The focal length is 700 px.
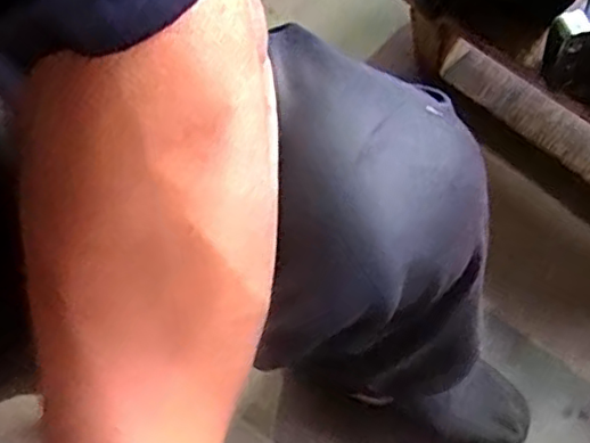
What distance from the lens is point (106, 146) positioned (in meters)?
0.224

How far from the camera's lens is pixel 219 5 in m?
0.221

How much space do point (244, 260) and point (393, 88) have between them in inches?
3.69

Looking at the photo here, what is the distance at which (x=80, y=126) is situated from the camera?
0.226m

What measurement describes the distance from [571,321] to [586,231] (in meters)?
0.112

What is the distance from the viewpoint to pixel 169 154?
0.732 ft

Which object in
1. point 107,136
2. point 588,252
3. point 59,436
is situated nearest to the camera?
point 107,136

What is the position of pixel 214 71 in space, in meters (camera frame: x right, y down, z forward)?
(-0.022, -0.043, 0.221)

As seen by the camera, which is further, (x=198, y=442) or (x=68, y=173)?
(x=198, y=442)

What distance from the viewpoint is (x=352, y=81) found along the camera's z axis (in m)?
0.275

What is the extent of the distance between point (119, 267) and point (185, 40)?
0.072m

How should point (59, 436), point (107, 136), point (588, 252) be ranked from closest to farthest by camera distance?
point (107, 136) → point (59, 436) → point (588, 252)

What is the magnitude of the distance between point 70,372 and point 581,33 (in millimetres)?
512

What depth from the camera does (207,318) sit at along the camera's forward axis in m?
0.242

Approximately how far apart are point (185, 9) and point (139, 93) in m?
0.027

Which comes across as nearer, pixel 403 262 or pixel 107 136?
pixel 107 136

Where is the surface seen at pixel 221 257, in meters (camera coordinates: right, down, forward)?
(-0.022, 0.012, 0.233)

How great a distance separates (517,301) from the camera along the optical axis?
2.314 ft

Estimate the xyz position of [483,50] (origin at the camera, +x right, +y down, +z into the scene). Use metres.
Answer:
(0.197, -0.178, 0.726)

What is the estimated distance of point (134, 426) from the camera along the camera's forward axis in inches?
9.80

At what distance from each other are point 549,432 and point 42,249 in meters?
0.562

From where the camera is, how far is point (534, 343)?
688 millimetres

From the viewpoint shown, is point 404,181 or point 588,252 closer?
point 404,181
